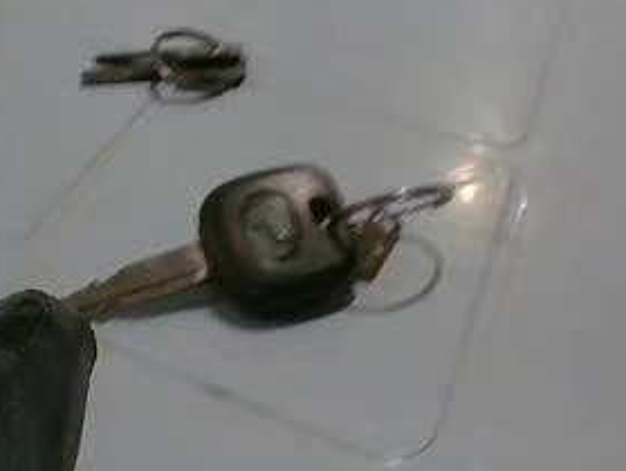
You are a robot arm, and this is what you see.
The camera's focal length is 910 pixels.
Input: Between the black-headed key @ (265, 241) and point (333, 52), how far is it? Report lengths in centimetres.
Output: 13.1 centimetres
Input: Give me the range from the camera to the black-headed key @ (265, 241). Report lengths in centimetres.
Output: 20.4 centimetres
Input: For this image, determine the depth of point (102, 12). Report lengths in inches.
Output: 13.7 inches
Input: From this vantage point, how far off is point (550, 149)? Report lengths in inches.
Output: 10.5 inches
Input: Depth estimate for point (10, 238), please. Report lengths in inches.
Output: 9.3 inches
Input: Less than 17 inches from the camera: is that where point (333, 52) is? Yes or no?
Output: Yes
